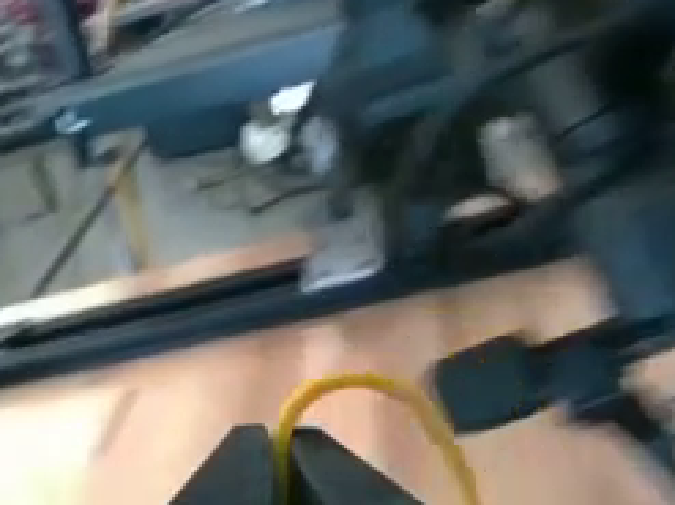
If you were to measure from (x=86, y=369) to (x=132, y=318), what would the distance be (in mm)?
57

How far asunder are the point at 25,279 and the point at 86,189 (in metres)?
0.979

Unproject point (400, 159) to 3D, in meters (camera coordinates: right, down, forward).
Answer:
(0.037, -0.058, 0.583)

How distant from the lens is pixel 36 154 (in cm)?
475.8

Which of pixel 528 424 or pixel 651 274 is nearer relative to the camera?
pixel 651 274

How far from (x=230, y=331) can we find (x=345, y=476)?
0.555m

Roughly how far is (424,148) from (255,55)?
36.7 cm

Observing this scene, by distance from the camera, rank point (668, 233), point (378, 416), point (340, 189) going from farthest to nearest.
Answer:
1. point (340, 189)
2. point (378, 416)
3. point (668, 233)

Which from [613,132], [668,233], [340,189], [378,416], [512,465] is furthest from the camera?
[340,189]

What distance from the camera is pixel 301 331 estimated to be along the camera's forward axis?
614mm

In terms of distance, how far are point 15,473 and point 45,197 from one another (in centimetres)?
440.8

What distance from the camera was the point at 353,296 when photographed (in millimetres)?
626

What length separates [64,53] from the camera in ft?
3.381

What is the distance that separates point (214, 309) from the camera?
25.25 inches

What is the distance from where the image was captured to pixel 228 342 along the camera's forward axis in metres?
0.629

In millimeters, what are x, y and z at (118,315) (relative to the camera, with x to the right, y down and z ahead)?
(-174, 50, 685)

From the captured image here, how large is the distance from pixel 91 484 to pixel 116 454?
0.029 meters

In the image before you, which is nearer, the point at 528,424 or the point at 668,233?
the point at 668,233

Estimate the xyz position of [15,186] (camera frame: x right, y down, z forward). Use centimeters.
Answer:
(-181.6, -37.3, 480.2)

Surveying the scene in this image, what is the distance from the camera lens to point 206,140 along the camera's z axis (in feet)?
13.418

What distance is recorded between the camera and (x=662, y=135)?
12.21 inches

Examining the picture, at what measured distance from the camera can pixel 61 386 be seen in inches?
24.87

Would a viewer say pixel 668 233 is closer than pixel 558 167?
Yes
